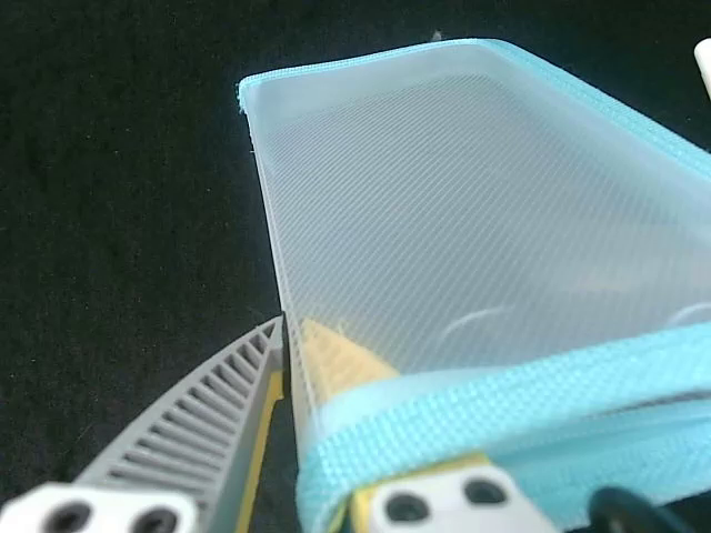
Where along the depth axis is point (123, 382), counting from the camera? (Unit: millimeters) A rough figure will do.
256
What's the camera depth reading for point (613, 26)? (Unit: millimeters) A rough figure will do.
272
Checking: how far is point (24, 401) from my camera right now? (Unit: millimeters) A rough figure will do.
257
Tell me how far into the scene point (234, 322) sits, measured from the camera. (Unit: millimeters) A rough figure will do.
257
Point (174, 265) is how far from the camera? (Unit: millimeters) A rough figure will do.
257
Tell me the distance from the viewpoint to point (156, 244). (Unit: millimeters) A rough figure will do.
257
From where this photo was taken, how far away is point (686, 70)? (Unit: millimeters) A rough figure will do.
269
